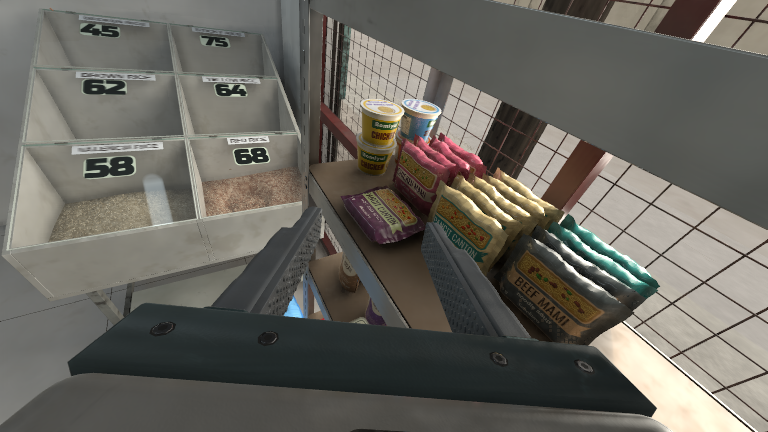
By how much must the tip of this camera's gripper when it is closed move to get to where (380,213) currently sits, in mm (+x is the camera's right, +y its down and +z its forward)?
(2, -15, 243)

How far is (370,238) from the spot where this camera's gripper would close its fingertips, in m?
0.22

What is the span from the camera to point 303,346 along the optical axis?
0.07 metres

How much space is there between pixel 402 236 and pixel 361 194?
0.357 ft

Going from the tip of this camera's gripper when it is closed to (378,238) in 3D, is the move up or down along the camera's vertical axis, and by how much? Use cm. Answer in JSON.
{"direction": "down", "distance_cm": 2.4}

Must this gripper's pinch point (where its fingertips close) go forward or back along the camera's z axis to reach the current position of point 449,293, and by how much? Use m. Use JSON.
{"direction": "back", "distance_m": 0.068}

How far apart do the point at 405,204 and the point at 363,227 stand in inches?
3.63

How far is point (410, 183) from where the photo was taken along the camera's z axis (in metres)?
0.52

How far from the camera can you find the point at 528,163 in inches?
138.33

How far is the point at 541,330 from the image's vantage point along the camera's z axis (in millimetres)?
365

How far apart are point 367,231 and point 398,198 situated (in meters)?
0.10

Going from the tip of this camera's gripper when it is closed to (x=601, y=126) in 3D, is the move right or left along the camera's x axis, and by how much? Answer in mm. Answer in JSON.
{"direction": "right", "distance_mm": 110}

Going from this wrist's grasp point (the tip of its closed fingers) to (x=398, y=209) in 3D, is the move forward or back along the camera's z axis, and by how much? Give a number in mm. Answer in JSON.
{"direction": "forward", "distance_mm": 259}

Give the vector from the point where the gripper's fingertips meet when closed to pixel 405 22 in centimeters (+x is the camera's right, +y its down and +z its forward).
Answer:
(2.6, -17.0, 1.8)

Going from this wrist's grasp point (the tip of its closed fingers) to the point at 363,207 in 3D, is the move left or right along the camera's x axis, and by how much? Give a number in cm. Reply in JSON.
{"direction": "left", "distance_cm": 2.6}

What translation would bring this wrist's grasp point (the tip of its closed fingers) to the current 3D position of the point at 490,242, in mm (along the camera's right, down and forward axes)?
(153, 26, 164)

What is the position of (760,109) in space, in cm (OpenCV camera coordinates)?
(12.5, -3.5, 9.1)

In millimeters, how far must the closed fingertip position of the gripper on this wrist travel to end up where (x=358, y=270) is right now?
237

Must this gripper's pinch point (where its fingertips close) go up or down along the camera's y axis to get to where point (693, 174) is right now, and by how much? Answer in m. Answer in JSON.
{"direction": "up", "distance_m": 0.027}

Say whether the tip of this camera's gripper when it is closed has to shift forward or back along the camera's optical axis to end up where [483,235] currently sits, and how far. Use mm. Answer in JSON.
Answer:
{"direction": "forward", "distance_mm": 164}
